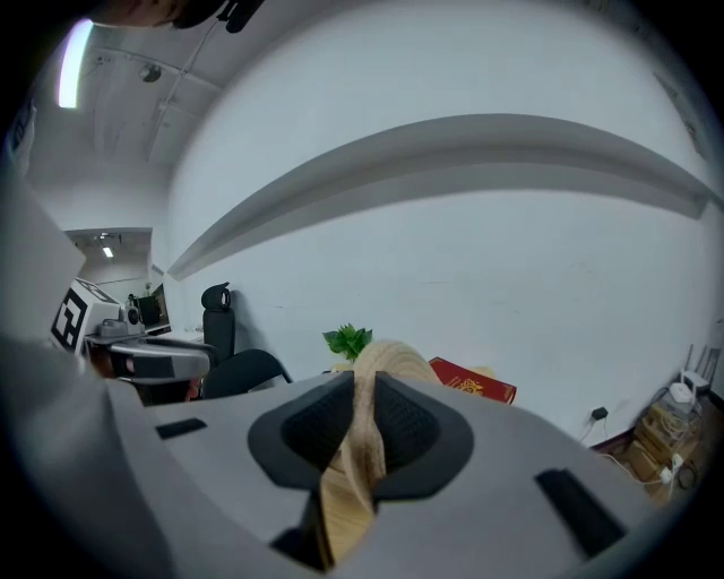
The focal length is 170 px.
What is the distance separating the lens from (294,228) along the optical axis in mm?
722

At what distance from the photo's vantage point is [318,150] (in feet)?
1.47

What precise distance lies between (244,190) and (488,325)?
109.4 cm

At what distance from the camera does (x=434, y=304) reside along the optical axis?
21.36 inches

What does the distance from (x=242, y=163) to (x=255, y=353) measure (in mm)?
980

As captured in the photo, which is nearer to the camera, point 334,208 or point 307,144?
point 307,144

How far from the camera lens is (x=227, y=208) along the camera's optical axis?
0.67 metres

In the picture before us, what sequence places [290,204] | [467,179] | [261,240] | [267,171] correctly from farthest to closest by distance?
[261,240], [290,204], [267,171], [467,179]

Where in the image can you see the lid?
[363, 465]

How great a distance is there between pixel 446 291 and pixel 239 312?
1226 mm

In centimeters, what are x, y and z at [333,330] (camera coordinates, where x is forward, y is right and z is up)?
(71.4, -13.6, -18.1)

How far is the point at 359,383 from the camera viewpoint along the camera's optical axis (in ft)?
0.37

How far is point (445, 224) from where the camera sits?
0.50m

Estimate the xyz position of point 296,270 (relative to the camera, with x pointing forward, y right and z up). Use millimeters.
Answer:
(746, -310, 82)

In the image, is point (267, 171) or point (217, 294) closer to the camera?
point (267, 171)

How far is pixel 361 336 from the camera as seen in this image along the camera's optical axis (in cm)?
64.6

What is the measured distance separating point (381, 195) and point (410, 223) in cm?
14.6

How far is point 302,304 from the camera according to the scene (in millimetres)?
759
